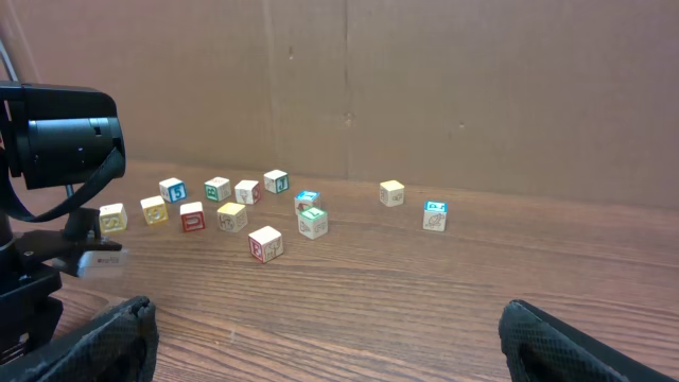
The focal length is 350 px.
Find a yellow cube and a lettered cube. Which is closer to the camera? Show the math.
Yellow cube: at (111, 212), depth ≈ 49.0 cm
Lettered cube: at (265, 238), depth ≈ 42.1 cm
Compare the depths: 42.1 < 49.0
Closer to the camera: lettered cube
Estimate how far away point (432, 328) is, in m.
0.324
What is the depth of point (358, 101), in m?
0.585
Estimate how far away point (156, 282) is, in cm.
39.2
